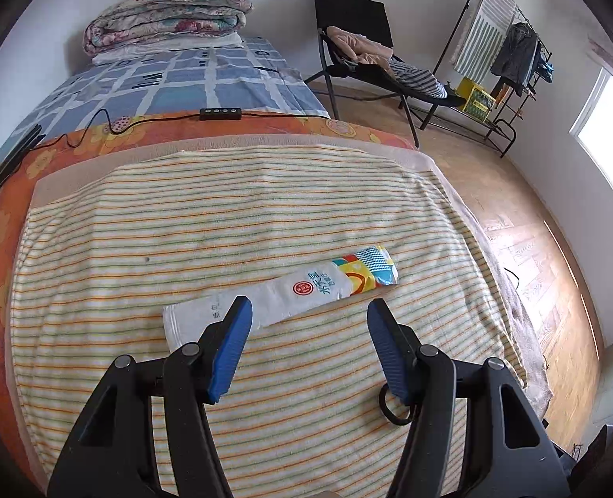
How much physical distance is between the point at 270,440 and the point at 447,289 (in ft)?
0.758

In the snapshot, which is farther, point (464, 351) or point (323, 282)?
point (464, 351)

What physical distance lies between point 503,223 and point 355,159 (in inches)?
51.67

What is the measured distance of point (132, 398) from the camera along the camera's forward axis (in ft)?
0.160

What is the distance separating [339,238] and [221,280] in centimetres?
11.5

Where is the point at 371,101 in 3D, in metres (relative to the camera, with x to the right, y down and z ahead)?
(0.461, -1.037, 1.447)

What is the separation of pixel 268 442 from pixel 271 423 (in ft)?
0.049

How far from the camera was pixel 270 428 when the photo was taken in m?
0.130

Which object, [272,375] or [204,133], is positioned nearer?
[272,375]

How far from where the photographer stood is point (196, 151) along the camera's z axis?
0.237 metres

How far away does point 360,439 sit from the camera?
137 millimetres

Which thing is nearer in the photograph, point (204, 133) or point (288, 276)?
point (288, 276)

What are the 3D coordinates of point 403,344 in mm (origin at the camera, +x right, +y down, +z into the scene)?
(35, 35, 78)

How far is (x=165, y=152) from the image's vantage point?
22.7 centimetres

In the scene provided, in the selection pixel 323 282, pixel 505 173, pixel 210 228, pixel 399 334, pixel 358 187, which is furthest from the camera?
pixel 505 173

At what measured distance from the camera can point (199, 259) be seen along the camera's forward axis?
18.3 cm

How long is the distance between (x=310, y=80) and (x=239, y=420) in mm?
1350

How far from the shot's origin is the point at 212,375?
2.63 inches

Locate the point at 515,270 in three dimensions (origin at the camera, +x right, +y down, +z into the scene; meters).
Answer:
(1.030, 0.119, 0.866)

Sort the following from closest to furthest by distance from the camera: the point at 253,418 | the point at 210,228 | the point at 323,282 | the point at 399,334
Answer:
the point at 399,334 → the point at 253,418 → the point at 323,282 → the point at 210,228

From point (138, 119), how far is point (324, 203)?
0.339m

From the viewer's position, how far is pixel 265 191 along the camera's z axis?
237mm

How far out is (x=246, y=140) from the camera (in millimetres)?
275
